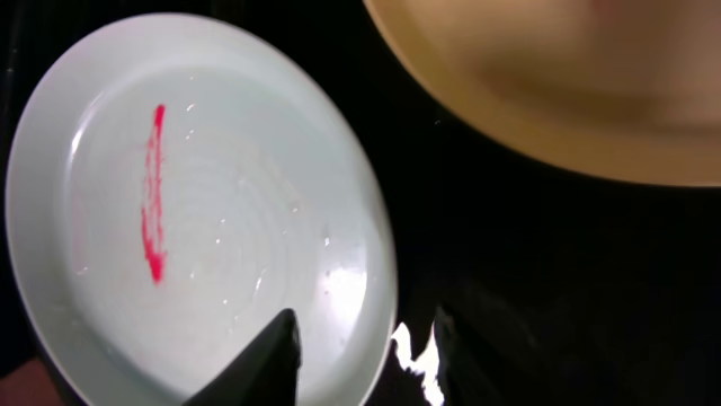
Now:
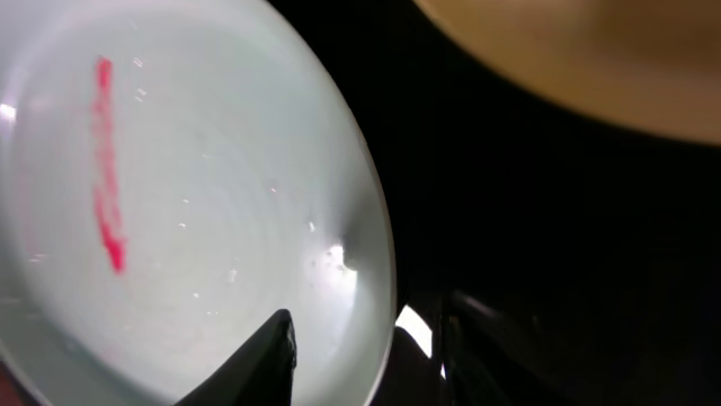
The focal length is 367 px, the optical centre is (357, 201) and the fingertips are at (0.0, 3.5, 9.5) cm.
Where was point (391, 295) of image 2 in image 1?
[394, 300]
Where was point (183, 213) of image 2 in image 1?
[218, 231]
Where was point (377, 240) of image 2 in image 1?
[383, 255]
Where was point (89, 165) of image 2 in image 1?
[140, 190]
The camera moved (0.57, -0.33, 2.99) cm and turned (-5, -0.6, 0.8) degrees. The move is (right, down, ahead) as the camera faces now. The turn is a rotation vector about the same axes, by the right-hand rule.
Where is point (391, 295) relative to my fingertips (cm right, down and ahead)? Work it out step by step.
Same point in image 1: (394, 300)
Lens distortion: small
Corrected for the turn = (394, 300) rotated by (5, 0.6, -0.8) degrees = (398, 266)
Parallax in y = 266 − 295 = -29 px
Pixels from centre = 266 − 201 = 65 px
Depth = (focal length × move down − pixels from centre × move ahead) / parallax = (367 × (-0.33) − 65 × 2.99) / (-29) = (-121.11 − 194.35) / (-29) = -315.46 / (-29) = 10.9 cm
Right of the camera = (x − centre x) × depth / focal length = (391 − 357) × 10.9 / 367 = 1.0 cm
Down from the camera = (y − centre y) × depth / focal length = (295 − 201) × 10.9 / 367 = 2.8 cm
Offset = (right, down, depth) − fingertips = (1.0, 2.8, 10.9) − (0.0, 3.5, 9.5) = (1.0, -0.7, 1.4) cm
Between the fingers? no
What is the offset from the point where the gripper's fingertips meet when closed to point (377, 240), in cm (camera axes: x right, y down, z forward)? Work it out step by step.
Same point in image 1: (383, 255)
Lens distortion: small
Corrected for the turn = (383, 255) rotated by (5, 0.6, -0.8) degrees = (387, 222)
Parallax in y = 222 − 240 = -18 px
Pixels from centre = 222 − 201 = 21 px
Depth = (focal length × move down − pixels from centre × move ahead) / parallax = (367 × (-0.33) − 21 × 2.99) / (-18) = (-121.11 − 62.79) / (-18) = -183.9 / (-18) = 10.2 cm
Right of the camera = (x − centre x) × depth / focal length = (377 − 357) × 10.2 / 367 = 0.6 cm
Down from the camera = (y − centre y) × depth / focal length = (240 − 201) × 10.2 / 367 = 1.1 cm
Offset = (right, down, depth) − fingertips = (0.6, 1.1, 10.2) − (0.0, 3.5, 9.5) = (0.6, -2.4, 0.7) cm
Between the fingers? no
